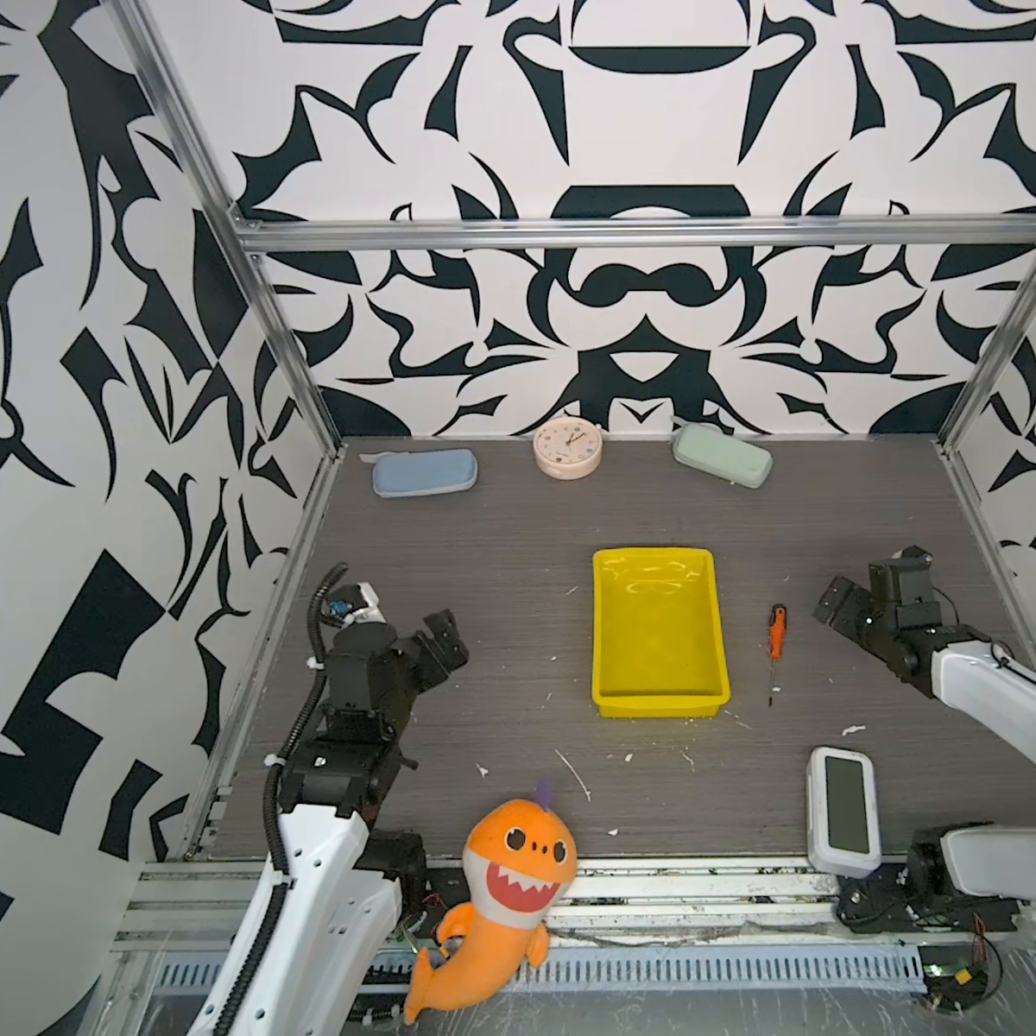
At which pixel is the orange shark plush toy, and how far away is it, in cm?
(518, 856), 70.6 cm
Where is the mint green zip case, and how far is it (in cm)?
(732, 457), 118.3 cm
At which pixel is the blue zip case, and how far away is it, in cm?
(424, 470), 115.1 cm
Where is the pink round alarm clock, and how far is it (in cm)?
(566, 448), 118.9 cm
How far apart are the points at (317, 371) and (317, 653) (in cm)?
74.8
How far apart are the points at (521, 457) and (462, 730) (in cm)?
49.7
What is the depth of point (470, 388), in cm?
119.6
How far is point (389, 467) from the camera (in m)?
1.156
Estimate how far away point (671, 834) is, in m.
0.801
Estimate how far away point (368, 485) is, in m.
1.150
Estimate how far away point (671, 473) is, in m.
1.187
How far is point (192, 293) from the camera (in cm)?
89.0
